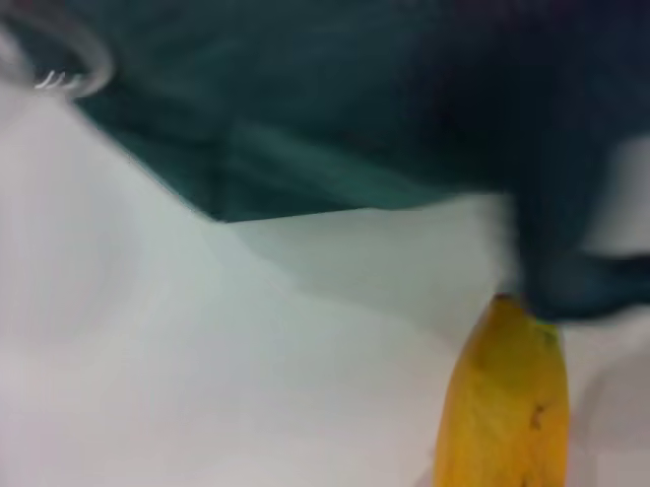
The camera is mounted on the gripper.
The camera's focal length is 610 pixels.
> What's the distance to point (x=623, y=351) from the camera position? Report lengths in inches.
8.1 inches
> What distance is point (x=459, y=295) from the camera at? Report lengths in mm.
211 millimetres
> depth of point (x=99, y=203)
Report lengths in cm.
22.9 centimetres
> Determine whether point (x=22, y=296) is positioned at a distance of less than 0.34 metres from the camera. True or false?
true
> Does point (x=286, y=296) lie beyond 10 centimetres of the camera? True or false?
true
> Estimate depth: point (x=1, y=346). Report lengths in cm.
23.0 centimetres
